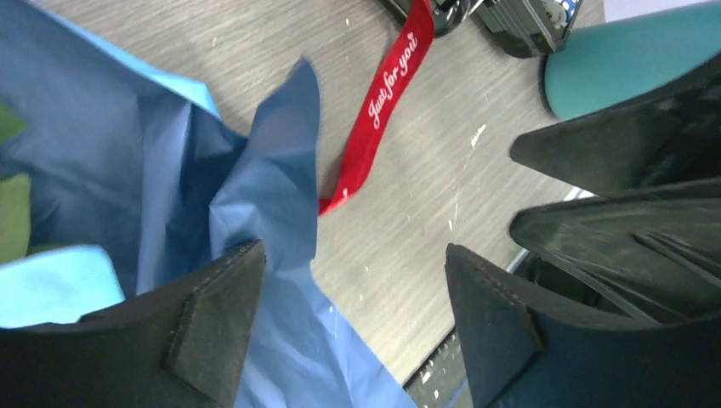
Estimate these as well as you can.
### How far is the spot at 387,269 away from the spot at 695,303, in cm? Digits only.
20.7

### Roughly how far is the spot at 116,123 from the spot at 617,278 in the actual scene, in cm? Digits only.
23.2

### I need the depth offset of the spot at 554,183 relative to the spot at 116,123, please. Measure in cm. Digits only.
25.7

### Say the depth of the spot at 387,269. Measure in cm. Digits only.
30.6

### is the spot at 497,261 behind the spot at 617,278 depth-wise
yep

### Which is farther from the spot the photo was taken from, the spot at 695,303 or the spot at 664,121?
spot at 664,121

